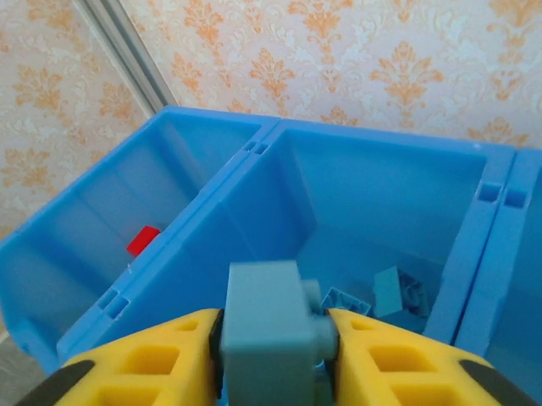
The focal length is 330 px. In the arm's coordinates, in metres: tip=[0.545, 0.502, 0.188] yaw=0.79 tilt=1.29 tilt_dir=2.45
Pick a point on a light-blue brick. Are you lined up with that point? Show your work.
Light-blue brick: at (264, 316)
Spot straight below the gripper: (275, 324)
Offset right in the image ≈ 0.004 m
Offset up in the image ≈ -0.009 m (measured in the arm's xy plane; from this camera angle, the point appears above the landing spot)
Image right, in the arm's axes = (cos(yaw), sin(yaw)) = (cos(0.79), sin(0.79)) = (0.704, 0.710)
Image up, in the arm's axes = (-sin(yaw), cos(yaw)) = (-0.710, 0.704)
Move = offset right × image right + offset up × image up = 0.004 × (0.704, 0.710) + (-0.009) × (-0.710, 0.704) = (0.009, -0.003) m
Goal = tip + move = (0.545, 0.502) + (0.009, -0.003) = (0.554, 0.499) m
Distance to move = √(0.009² + (-0.003)²) = 0.009 m
Lined up (within 0.02 m)? 0.009 < 0.02, so yes
